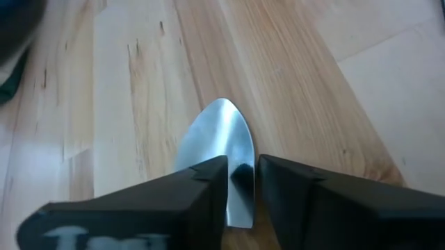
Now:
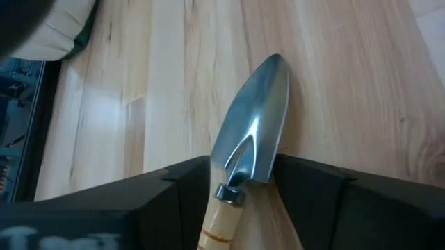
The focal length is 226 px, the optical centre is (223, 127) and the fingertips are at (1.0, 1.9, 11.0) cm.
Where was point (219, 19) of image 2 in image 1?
[166, 65]
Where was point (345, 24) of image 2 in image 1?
[283, 68]
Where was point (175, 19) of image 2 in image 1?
[120, 66]
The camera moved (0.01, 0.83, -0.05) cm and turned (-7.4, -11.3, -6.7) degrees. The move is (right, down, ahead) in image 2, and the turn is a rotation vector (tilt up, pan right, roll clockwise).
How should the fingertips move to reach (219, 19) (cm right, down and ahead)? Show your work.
Match in image 1: (166, 65)
Lens distortion: small
Corrected for the turn = (166, 65) rotated by (7.4, 11.3, 6.7) degrees = (220, 31)
Disparity in y = 31 − 19 = 12 px
Pixels from centre = 31 − 127 = -96 px
Depth = (focal length × move down − pixels from centre × move ahead) / disparity = (226 × 0.83 − (-96) × (-0.05)) / 12 = (187.58 − 4.8) / 12 = 182.78 / 12 = 15.2 cm
Right of the camera = (x − centre x) × depth / focal length = (219 − 223) × 15.2 / 226 = -0.3 cm
Down from the camera = (y − centre y) × depth / focal length = (19 − 127) × 15.2 / 226 = -7.3 cm
Offset = (right, down, depth) − fingertips = (-0.3, -7.3, 15.2) − (1.0, 1.9, 11.0) = (-1.3, -9.2, 4.2) cm
Between the fingers? no
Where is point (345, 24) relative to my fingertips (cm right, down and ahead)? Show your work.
Match in image 1: (283, 68)
Lens distortion: small, but the point shifts too little to triangulate reliably
Estimated depth ≈ 10.5 cm
Right of the camera = (x − centre x) × depth / focal length = (345 − 223) × 10.5 / 226 = 5.7 cm
Down from the camera = (y − centre y) × depth / focal length = (24 − 127) × 10.5 / 226 = -4.8 cm
Offset = (right, down, depth) − fingertips = (5.7, -4.8, 10.5) − (1.0, 1.9, 11.0) = (4.7, -6.7, -0.5) cm
Between the fingers? no
